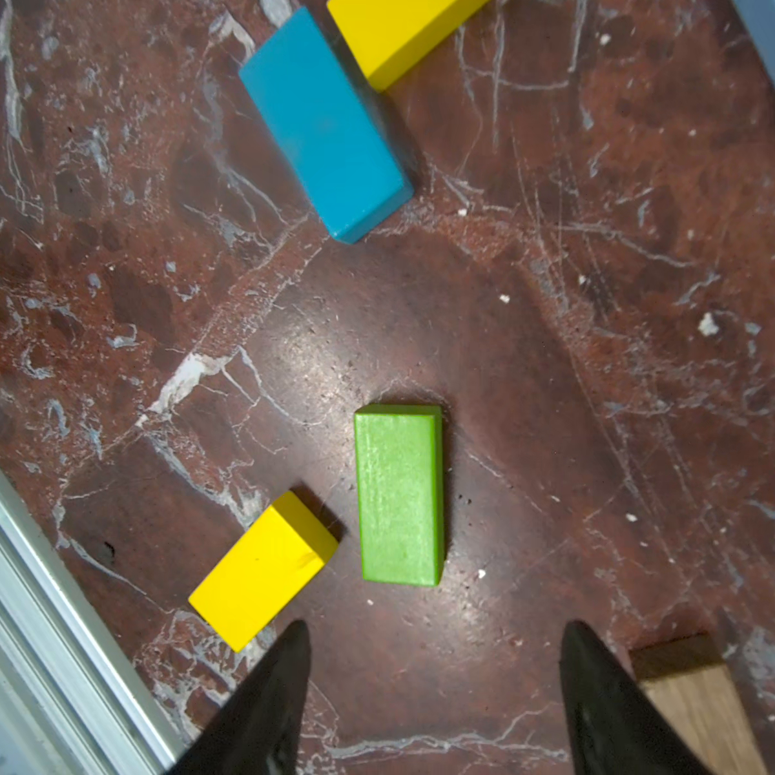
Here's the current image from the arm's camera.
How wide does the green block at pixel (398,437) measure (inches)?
1.2 in.
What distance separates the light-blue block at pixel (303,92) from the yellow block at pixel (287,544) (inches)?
5.8 in.
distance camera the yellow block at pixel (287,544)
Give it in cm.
16.7 cm.
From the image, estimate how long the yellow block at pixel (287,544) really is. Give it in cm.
6.3 cm.
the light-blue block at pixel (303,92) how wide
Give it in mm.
31 mm.
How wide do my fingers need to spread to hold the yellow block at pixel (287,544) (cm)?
3.0 cm.
